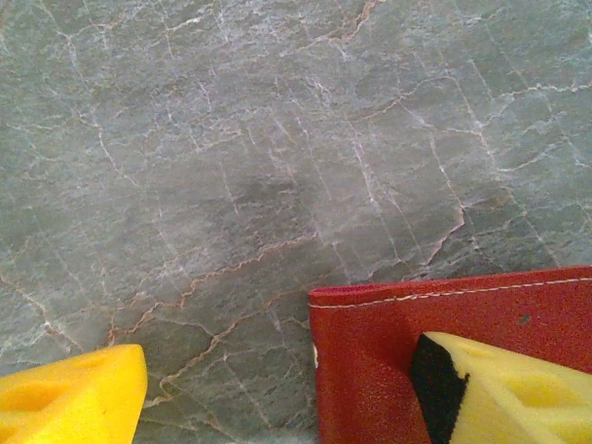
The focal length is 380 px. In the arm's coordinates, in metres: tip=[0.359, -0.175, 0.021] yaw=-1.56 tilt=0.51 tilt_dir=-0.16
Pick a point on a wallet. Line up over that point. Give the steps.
Wallet: pixel (368, 327)
Spot straight below the gripper: (277, 340)
Offset right in the picture ≈ 0.022 m
Offset up in the picture ≈ 0.006 m
Picture right, in the arm's axes = (cos(yaw), sin(yaw)) = (cos(-1.56), sin(-1.56)) = (0.011, -1.000)
Picture up, in the arm's axes = (-sin(yaw), cos(yaw)) = (1.000, 0.011)
Move = offset right × picture right + offset up × picture up = 0.022 × (0.011, -1.000) + 0.006 × (1.000, 0.011) = (0.006, -0.022) m
Target = tip + move = (0.359, -0.175) + (0.006, -0.022) = (0.365, -0.197) m
Distance to move = √(0.006² + (-0.022)²) = 0.023 m
Lined up already (within 0.02 m)? 0.023 ≥ 0.02, so no
